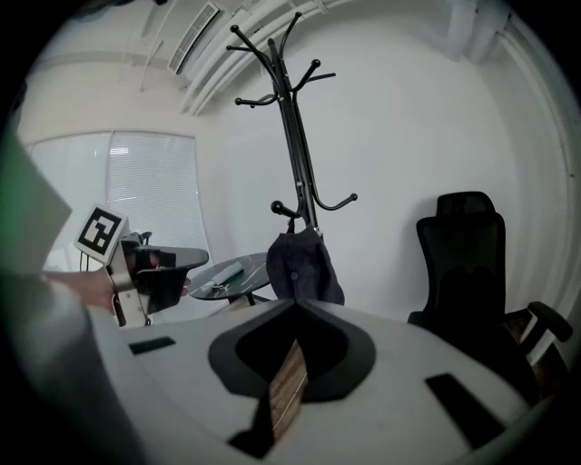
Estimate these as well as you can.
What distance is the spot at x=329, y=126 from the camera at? It's roughly 80.4 cm from the lens.
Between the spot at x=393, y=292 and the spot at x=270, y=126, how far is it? My estimate is 168.6 cm.
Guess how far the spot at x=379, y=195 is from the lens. About 74.1 cm.
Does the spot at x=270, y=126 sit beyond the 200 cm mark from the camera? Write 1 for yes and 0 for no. 0
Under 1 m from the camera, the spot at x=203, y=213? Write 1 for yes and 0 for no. 0
